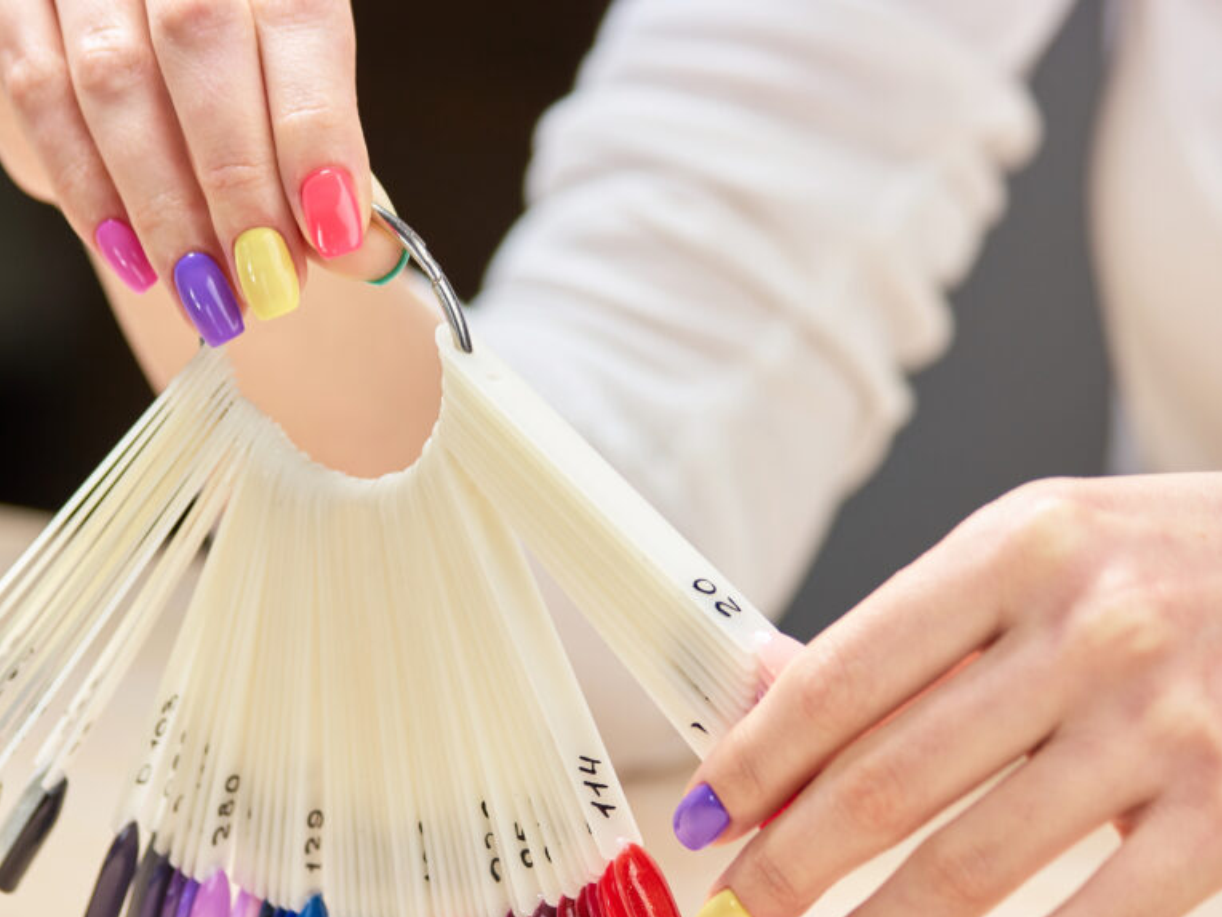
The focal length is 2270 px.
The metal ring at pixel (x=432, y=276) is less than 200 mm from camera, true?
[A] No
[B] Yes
[A]
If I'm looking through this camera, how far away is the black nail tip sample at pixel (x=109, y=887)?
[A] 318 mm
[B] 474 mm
[B]
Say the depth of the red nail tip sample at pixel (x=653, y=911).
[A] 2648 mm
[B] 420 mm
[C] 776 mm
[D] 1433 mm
[B]
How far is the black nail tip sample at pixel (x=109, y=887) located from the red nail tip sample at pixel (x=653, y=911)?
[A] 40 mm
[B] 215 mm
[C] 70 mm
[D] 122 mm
[D]
